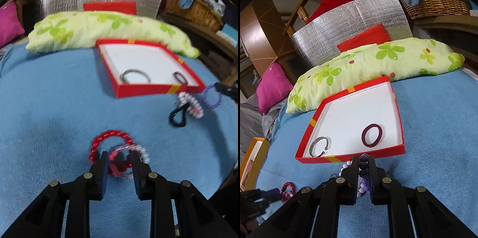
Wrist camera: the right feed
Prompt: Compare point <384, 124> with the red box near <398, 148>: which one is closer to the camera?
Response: the red box near <398, 148>

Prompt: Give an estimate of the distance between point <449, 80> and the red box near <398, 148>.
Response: 31.0 cm

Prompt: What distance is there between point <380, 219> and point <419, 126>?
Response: 18.5 cm

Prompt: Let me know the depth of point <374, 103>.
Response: 31.0 cm

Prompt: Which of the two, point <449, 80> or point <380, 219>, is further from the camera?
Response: point <449, 80>

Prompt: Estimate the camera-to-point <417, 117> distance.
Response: 22.1 cm

